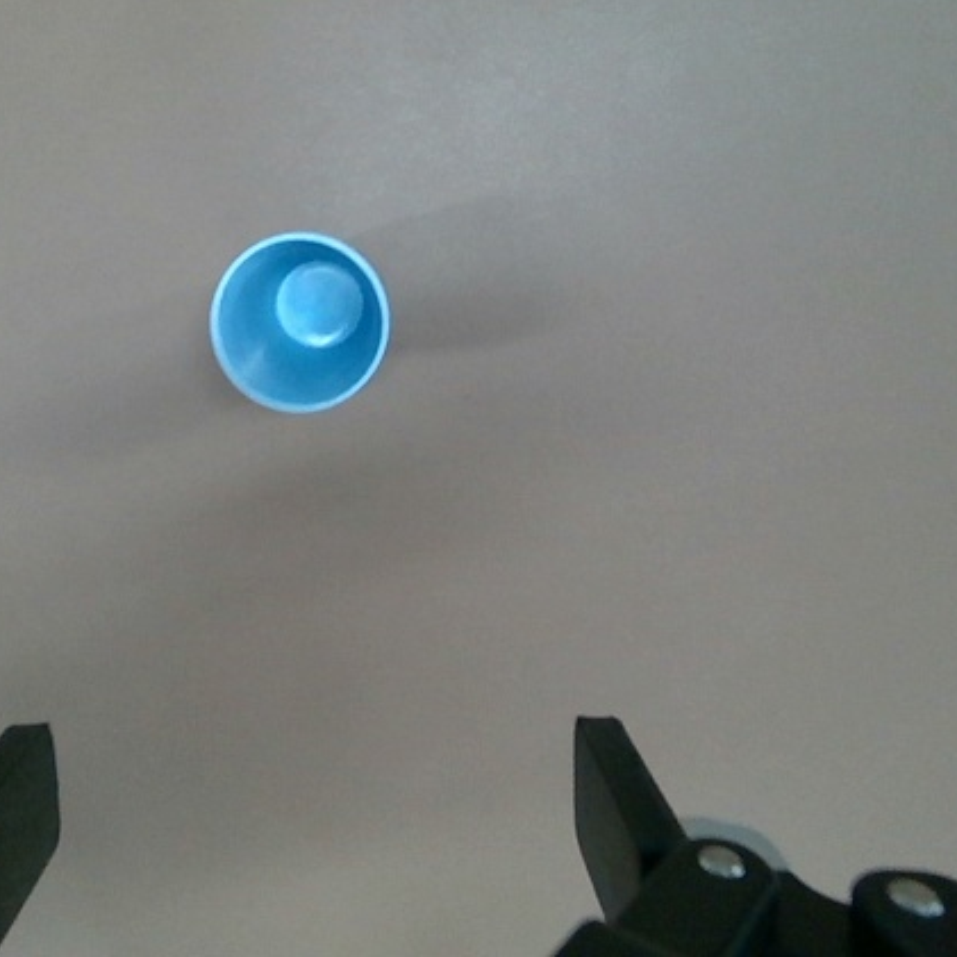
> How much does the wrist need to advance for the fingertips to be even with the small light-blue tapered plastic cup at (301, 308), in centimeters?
That'd be 33.3 centimeters.
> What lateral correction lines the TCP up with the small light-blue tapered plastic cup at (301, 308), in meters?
0.026 meters left, more or less.
